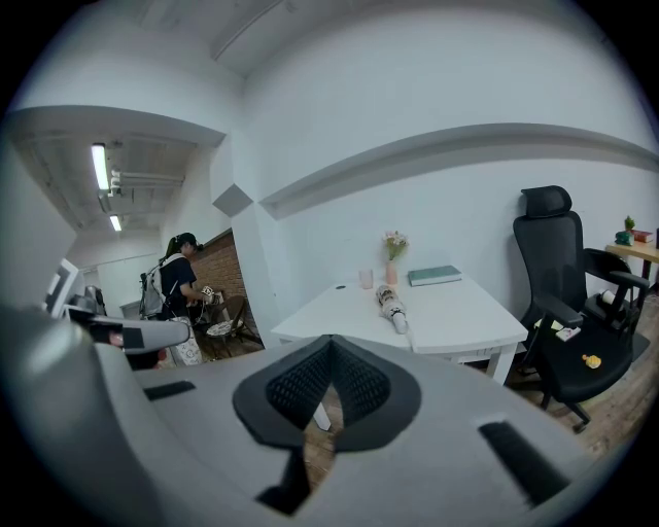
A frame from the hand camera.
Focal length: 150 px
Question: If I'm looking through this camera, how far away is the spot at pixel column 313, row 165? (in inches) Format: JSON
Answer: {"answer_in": 33.4}

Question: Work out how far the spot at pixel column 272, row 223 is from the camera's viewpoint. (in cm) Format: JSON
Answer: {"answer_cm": 123.2}

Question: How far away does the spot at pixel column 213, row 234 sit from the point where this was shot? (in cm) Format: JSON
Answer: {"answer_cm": 162.1}

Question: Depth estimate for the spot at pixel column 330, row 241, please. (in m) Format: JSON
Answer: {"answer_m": 1.069}

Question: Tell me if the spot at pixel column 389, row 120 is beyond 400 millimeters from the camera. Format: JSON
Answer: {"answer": true}

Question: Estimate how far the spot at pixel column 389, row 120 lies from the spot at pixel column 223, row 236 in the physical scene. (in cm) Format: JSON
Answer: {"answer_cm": 205.1}

